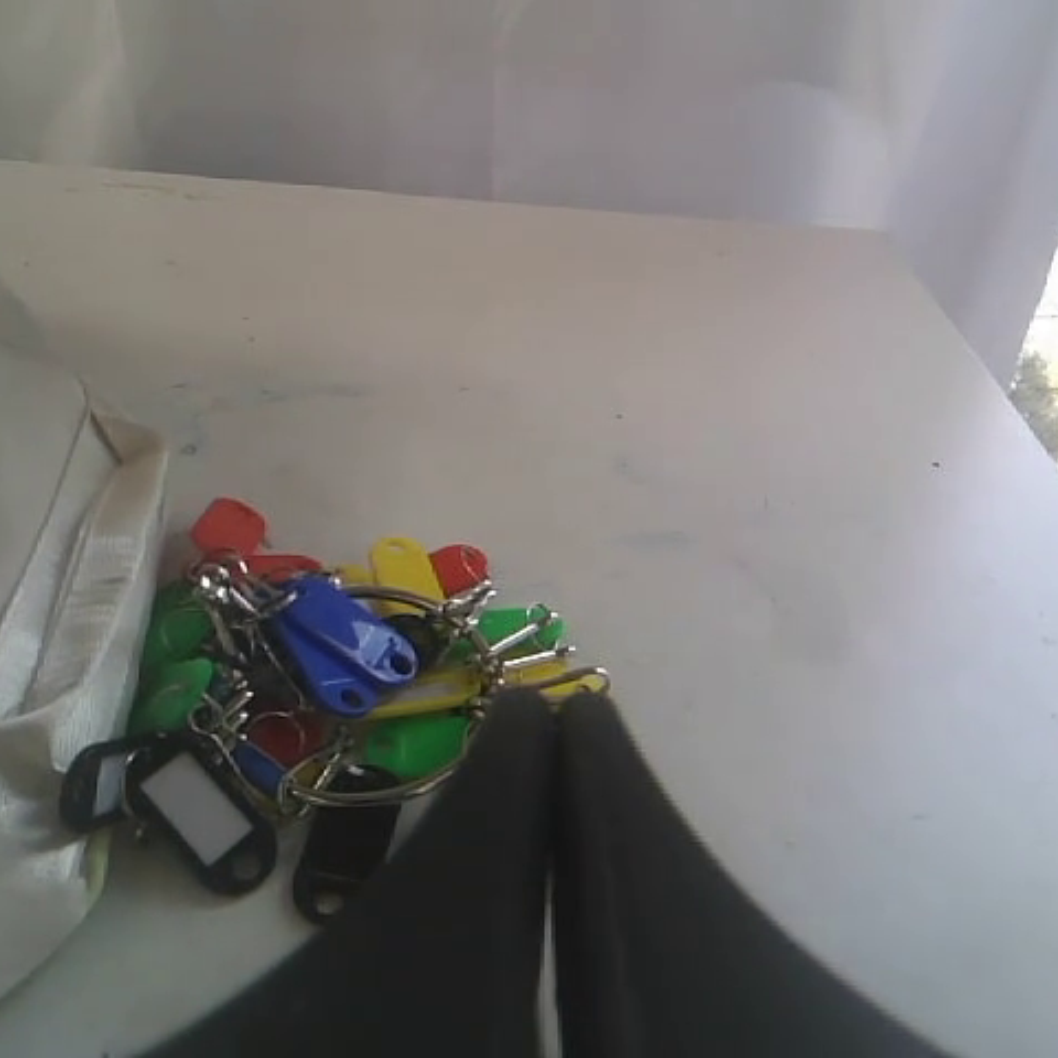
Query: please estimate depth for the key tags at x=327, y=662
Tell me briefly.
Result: The key tags at x=327, y=662 lies at roughly 33.4cm from the camera.
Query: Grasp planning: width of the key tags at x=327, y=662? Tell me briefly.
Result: The true width of the key tags at x=327, y=662 is 3.9cm.
